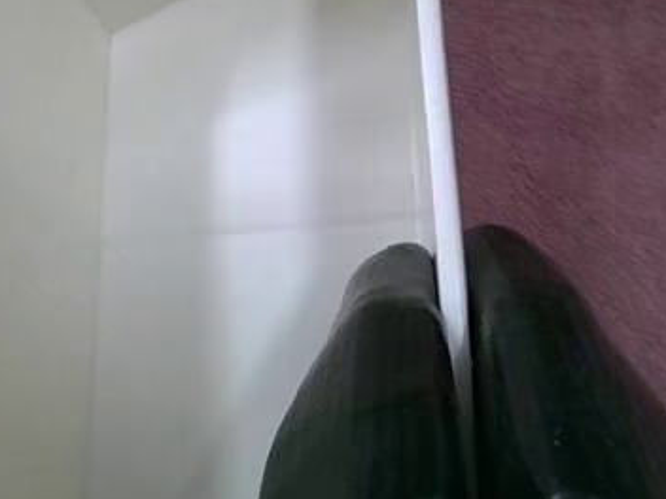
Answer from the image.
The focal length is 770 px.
(1) between point x=165, y=352 and point x=470, y=412 which is further from camera
Tell me briefly.
Solution: From the camera's viewpoint, the farther of point x=165, y=352 and point x=470, y=412 is point x=165, y=352.
(2) From where this photo was taken, how far away is point x=214, y=258? Tell me briefly.
Solution: Measured from the camera, point x=214, y=258 is 14.6 cm away.
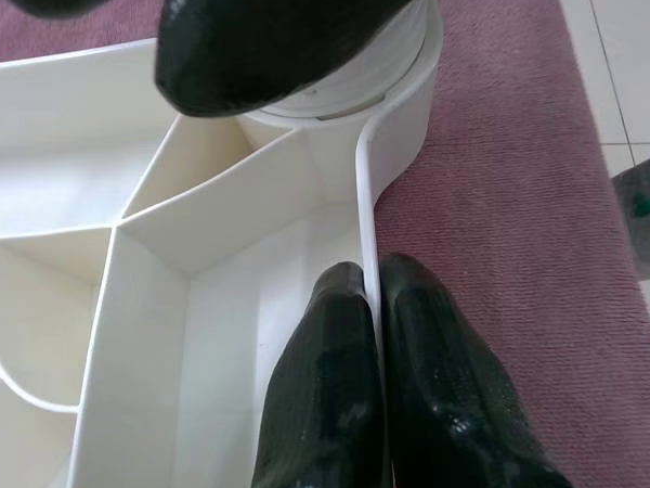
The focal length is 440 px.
(3) between point x=445, y=222 and point x=108, y=333 which is further from camera
Tell me briefly.
Solution: From the camera's viewpoint, the farther of point x=445, y=222 and point x=108, y=333 is point x=445, y=222.
(4) From where this photo was taken, how far away is point x=113, y=306? Tell me briefly.
Solution: Measured from the camera, point x=113, y=306 is 12.3 cm away.
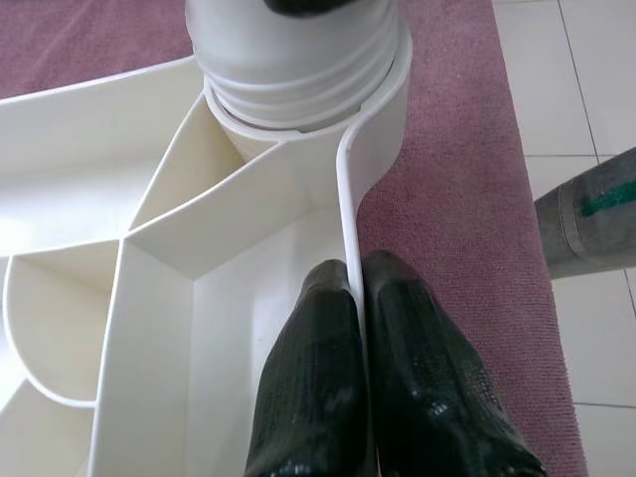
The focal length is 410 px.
(5) between point x=268, y=62 and point x=192, y=375 which is further from camera
Tell me briefly.
Solution: From the camera's viewpoint, the farther of point x=268, y=62 and point x=192, y=375 is point x=192, y=375.
(6) From where this photo was taken, how far away is point x=369, y=132? Tell me briefly.
Solution: Measured from the camera, point x=369, y=132 is 11.0 cm away.
